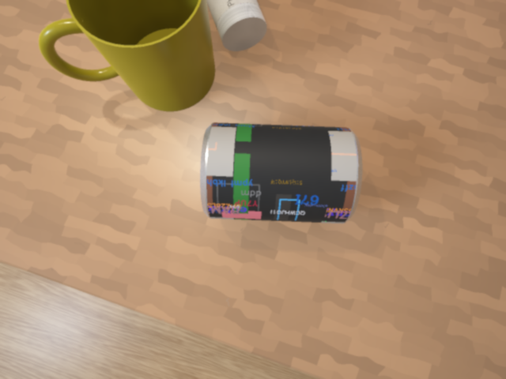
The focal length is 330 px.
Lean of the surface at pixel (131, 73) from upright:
2 degrees
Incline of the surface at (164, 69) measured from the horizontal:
88 degrees
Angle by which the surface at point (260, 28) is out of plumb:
0 degrees
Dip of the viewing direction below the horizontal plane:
79 degrees
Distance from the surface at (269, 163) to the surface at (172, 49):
10 centimeters
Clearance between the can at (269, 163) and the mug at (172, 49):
4 centimeters
